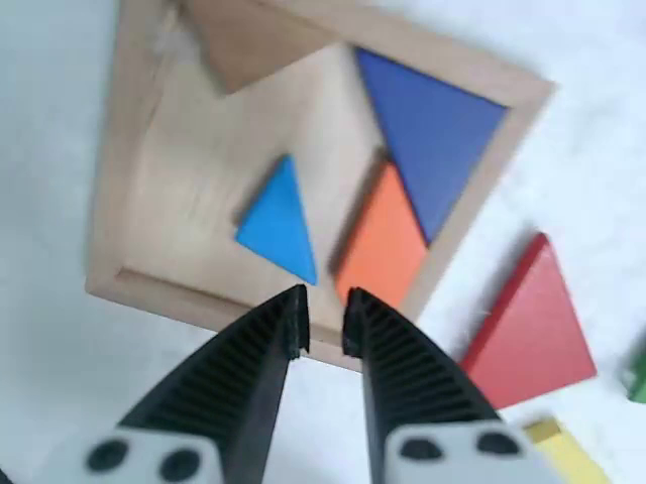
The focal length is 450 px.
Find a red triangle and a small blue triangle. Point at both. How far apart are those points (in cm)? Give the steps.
Red triangle: pixel (528, 352), depth ~ 17.1 cm
Small blue triangle: pixel (273, 231), depth ~ 15.1 cm
Gap across the image ~ 10.3 cm
Depth gap = 17.1 - 15.1 = 2.0 cm
Total distance = sqrt(gap across the image**2 + depth gap**2) = sqrt(10.3**2 + 2.0**2) = 10.5 cm
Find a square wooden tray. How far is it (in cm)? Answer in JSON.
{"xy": [192, 150], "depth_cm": 14.6}
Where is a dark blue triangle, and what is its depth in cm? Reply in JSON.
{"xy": [438, 126], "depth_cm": 13.4}
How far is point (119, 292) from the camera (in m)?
0.16
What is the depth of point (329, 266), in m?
0.17
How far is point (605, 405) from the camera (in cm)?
19.4
